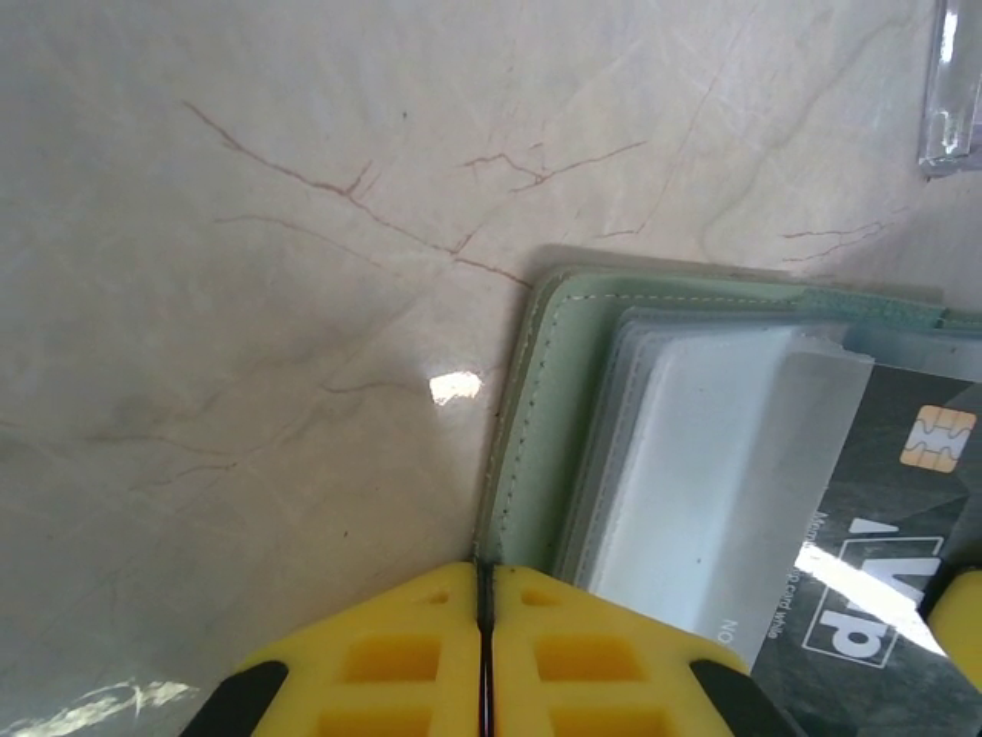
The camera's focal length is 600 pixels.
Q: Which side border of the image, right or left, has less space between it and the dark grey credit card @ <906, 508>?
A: Right
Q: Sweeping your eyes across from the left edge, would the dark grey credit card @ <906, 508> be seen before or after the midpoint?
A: After
